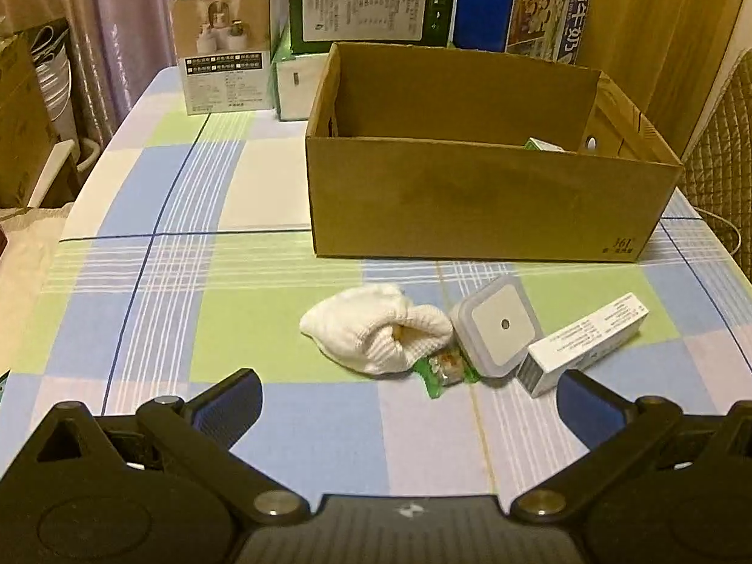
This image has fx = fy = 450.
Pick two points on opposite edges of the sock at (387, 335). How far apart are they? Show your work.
Real size ≈ 9.1 cm
Endpoints: (322, 300), (425, 356)
Size in pixels = √((425 - 322)² + (356 - 300)²) = 117 px
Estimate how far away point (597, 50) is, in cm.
80.0
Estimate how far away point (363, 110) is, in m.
0.524
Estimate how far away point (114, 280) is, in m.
0.364
